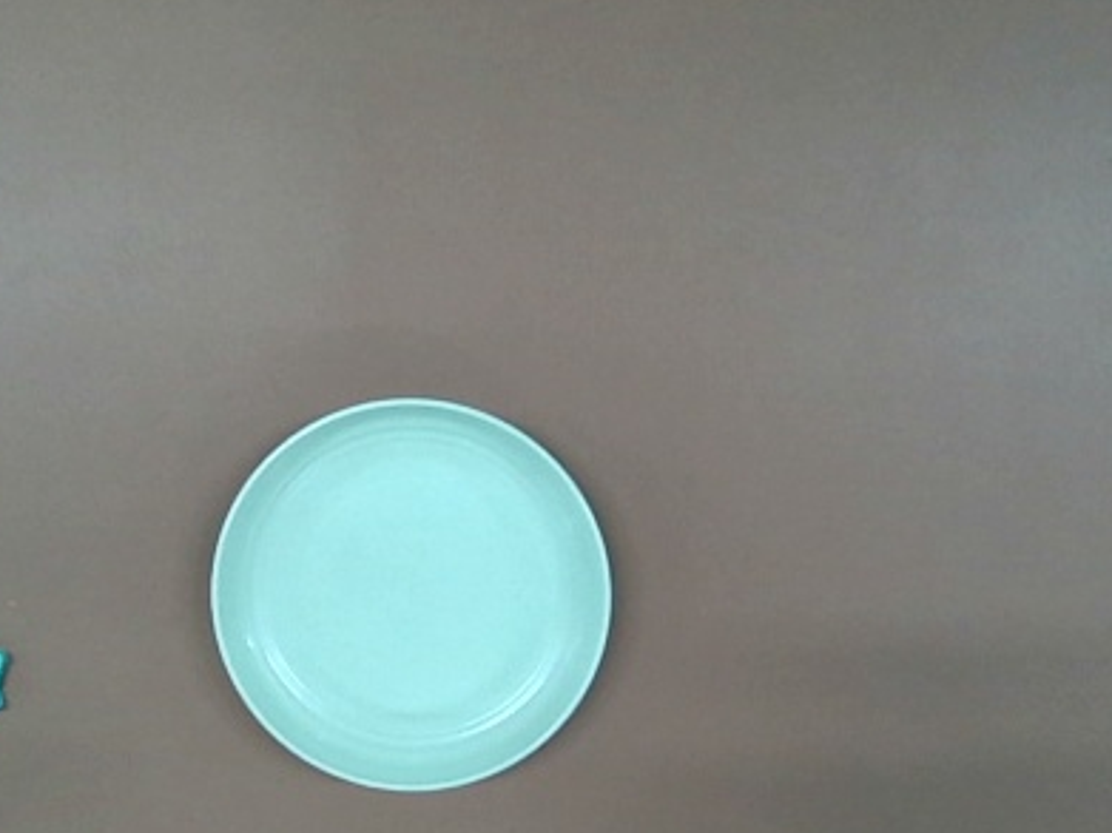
* **width (the blue plate at (410, 570)) (centimeters):** 19.8
